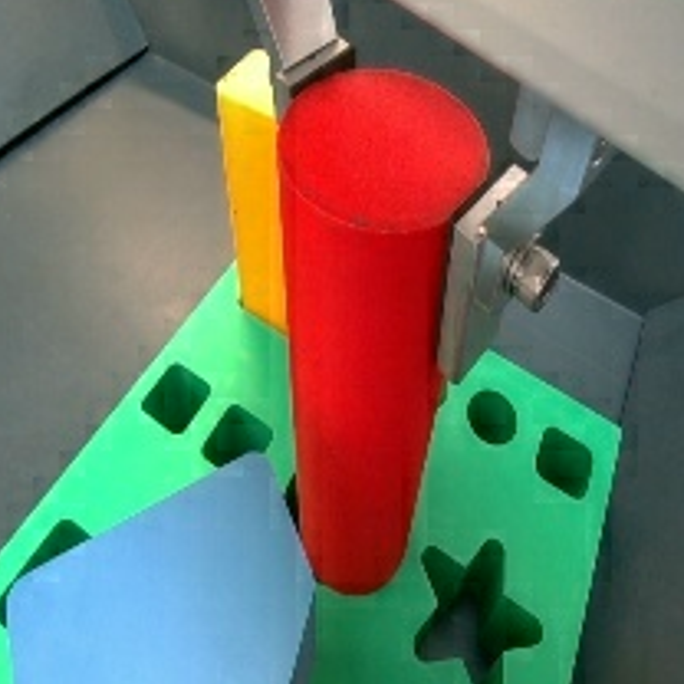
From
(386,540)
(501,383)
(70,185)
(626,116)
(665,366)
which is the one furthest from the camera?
(70,185)

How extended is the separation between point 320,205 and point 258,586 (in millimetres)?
66

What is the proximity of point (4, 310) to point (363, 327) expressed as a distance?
1.071 feet

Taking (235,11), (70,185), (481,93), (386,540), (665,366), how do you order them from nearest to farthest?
1. (386,540)
2. (665,366)
3. (481,93)
4. (70,185)
5. (235,11)

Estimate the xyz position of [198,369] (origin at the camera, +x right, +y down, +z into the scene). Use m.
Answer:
(-0.075, 0.011, 0.275)

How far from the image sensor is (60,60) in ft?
1.55

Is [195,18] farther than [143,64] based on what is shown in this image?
No

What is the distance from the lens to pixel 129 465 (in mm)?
246

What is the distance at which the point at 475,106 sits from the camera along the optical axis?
38.7 centimetres

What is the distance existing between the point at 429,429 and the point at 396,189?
0.254 feet

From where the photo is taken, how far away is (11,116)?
0.44m

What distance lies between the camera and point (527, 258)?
0.11 metres

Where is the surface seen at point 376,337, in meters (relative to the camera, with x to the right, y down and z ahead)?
(0.009, -0.001, 0.129)

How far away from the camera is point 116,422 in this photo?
257 millimetres

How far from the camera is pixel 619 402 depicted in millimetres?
335

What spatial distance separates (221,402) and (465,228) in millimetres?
184

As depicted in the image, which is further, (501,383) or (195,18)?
(195,18)

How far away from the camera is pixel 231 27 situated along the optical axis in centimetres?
46.8

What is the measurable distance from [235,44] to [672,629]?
462 mm

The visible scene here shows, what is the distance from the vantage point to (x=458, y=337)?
0.411 ft

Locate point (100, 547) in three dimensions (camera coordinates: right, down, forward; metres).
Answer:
(-0.057, 0.036, 0.121)

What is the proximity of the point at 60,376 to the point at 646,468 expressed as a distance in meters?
0.36

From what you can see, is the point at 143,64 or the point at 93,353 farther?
the point at 143,64
